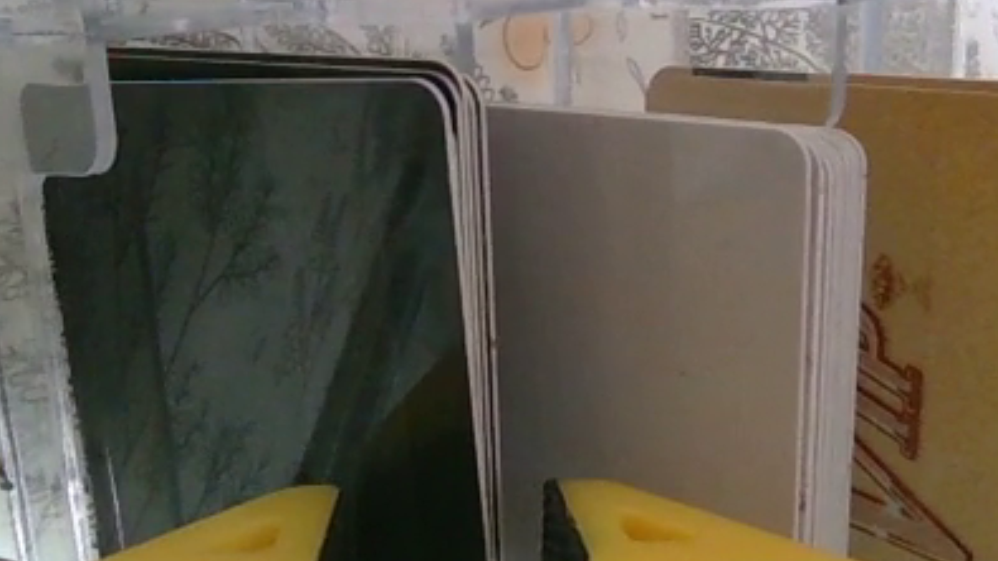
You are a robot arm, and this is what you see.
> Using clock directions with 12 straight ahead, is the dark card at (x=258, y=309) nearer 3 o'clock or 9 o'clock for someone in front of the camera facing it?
3 o'clock
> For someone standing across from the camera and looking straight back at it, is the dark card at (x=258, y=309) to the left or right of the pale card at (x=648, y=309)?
right
